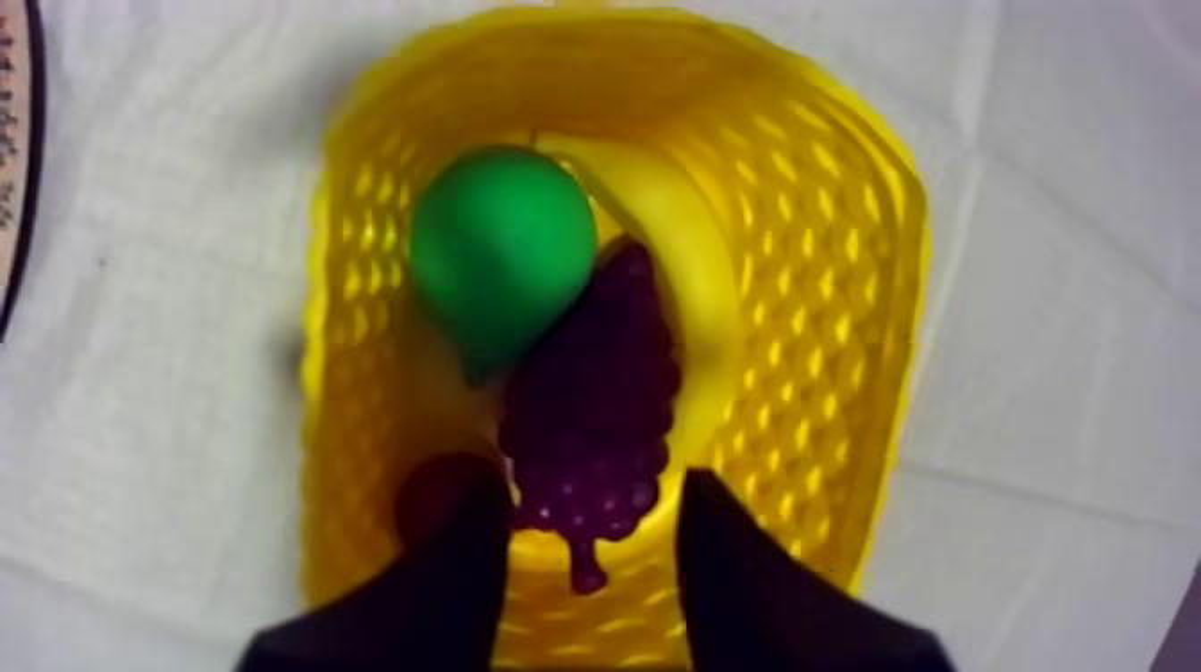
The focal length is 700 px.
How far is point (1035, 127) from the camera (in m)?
0.33
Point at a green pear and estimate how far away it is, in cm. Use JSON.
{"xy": [506, 251], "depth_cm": 21.0}
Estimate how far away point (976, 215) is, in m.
0.32
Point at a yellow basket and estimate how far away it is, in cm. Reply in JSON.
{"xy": [860, 268], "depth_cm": 23.0}
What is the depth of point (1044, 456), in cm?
36.7
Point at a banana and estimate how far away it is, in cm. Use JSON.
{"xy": [676, 202], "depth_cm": 24.9}
